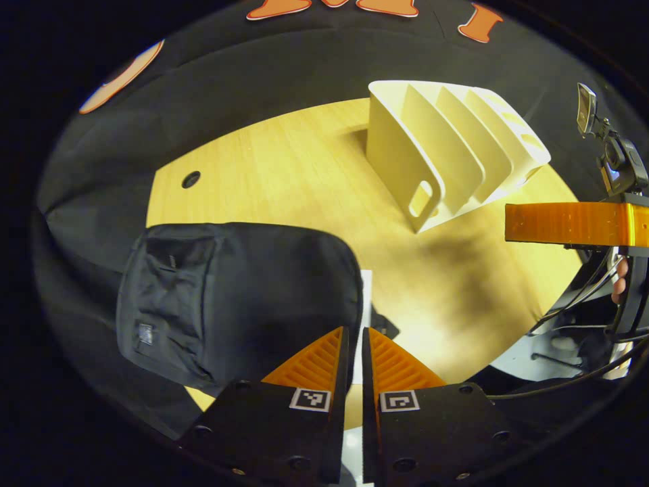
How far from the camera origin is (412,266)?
0.32 metres

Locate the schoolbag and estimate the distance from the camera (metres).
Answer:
(240,297), 0.290 metres

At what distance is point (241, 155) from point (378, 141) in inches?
12.56

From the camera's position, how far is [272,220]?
37.0 cm

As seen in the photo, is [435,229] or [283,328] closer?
[283,328]

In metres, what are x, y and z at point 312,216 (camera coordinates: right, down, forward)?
(-0.021, -0.052, 0.365)

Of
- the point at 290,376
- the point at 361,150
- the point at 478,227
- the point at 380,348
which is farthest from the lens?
the point at 361,150

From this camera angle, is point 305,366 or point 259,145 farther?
point 259,145

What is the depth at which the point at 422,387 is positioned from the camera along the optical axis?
2.75 inches

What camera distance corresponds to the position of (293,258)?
30.9 cm

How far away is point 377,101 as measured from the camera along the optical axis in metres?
0.25

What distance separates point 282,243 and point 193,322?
7.96 inches

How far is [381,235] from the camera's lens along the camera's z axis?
34.2 centimetres

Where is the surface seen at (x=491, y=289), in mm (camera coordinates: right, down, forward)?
(288, 91, 287)

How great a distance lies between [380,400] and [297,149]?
0.49 meters

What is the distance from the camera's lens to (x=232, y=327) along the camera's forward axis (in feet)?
0.89

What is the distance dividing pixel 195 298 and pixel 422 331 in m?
0.35

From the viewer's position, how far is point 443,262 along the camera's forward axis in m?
0.32
